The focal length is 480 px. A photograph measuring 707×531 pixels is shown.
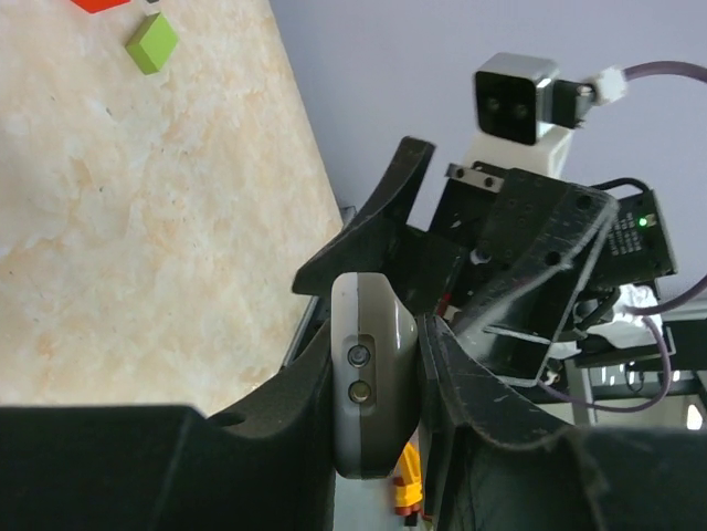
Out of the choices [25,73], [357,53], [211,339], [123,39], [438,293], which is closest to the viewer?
[438,293]

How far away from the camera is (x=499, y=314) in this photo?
212mm

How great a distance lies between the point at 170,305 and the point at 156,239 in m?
0.05

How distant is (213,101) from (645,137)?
0.61 m

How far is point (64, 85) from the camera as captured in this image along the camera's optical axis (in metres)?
0.32

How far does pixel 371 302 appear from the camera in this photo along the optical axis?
11.3 centimetres

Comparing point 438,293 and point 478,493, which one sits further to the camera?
point 438,293

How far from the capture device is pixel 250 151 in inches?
21.23

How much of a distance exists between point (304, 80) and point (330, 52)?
60mm

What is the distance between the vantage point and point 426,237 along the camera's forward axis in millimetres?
282

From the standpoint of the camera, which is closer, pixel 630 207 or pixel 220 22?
pixel 630 207

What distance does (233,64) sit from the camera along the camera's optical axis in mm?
529

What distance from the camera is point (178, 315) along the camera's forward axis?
39.3cm

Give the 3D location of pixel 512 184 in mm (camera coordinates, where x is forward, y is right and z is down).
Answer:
(253, 86, -44)

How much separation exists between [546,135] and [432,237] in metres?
0.09

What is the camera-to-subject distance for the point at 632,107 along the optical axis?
0.66 meters

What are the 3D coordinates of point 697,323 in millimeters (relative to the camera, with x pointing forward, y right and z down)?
(912, 697, 118)

